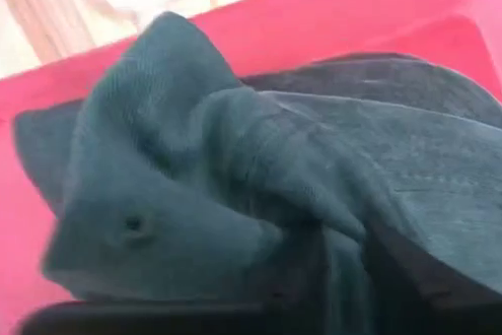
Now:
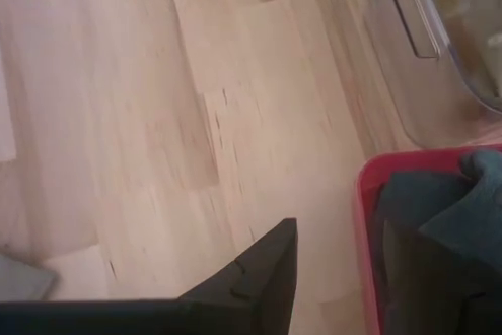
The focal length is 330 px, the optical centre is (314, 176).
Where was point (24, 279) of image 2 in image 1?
out of view
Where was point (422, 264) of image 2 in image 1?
on the gripper
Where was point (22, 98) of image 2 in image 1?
out of view
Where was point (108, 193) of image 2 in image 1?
out of view
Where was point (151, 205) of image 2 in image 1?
out of view
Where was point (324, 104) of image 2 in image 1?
out of view
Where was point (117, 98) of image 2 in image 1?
out of view
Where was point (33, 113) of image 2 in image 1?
out of view
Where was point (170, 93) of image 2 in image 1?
out of view
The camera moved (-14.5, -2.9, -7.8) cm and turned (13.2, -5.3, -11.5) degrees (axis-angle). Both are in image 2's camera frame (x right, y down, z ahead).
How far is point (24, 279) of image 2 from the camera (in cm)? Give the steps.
In image 1: out of view, so can't triangulate
Estimated depth ≈ 22.4 cm
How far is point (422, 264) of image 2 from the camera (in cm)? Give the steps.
In image 1: it moves with the camera, so can't triangulate
Estimated depth ≈ 7.7 cm
